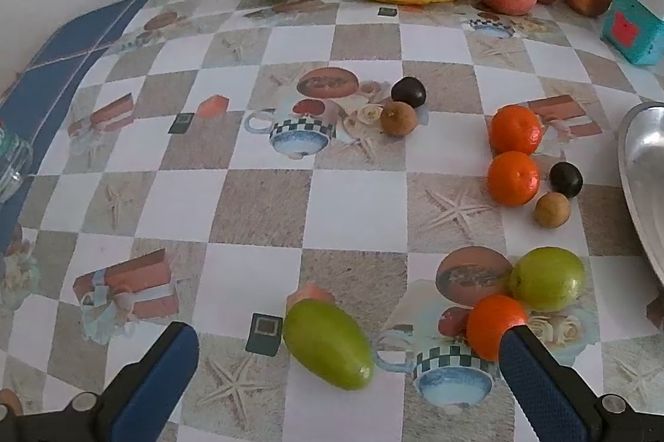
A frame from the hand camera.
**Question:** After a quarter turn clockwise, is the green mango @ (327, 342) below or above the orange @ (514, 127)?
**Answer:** above

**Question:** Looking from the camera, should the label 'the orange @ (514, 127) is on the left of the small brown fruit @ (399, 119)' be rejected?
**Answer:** yes

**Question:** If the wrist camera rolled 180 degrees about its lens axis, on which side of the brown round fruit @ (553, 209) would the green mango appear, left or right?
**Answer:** right

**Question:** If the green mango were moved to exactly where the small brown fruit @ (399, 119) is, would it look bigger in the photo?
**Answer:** no

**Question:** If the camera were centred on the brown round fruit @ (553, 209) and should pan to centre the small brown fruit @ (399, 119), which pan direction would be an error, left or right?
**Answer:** right

